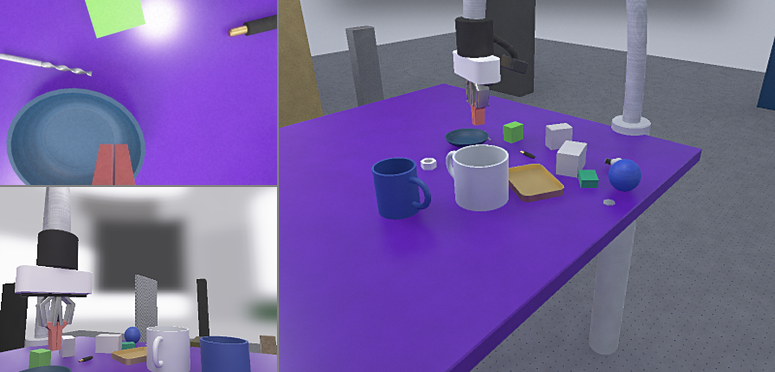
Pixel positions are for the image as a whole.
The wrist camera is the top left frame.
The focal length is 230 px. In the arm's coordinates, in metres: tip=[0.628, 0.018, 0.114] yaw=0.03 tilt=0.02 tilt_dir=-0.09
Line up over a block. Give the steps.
Block: at (113, 9)
Where the gripper would land: (112, 119)
Gap right in the picture ≈ 0.000 m
Gap up in the picture ≈ 0.076 m
Picture right, in the arm's axes = (cos(yaw), sin(yaw)) = (cos(0.03), sin(0.03)) = (1.000, 0.030)
Picture up, in the arm's axes = (-sin(yaw), cos(yaw)) = (-0.030, 1.000)
Move = gap right · picture right + gap up · picture up = 0.000 · (1.000, 0.030) + 0.076 · (-0.030, 1.000) = (-0.002, 0.076) m
Target = tip + move = (0.628, 0.018) + (-0.002, 0.076) = (0.626, 0.094) m
Length of the move = √((-0.002)² + 0.076²) = 0.076 m
Lined up before the move (within 0.02 m)? 0.076 ≥ 0.02, so no
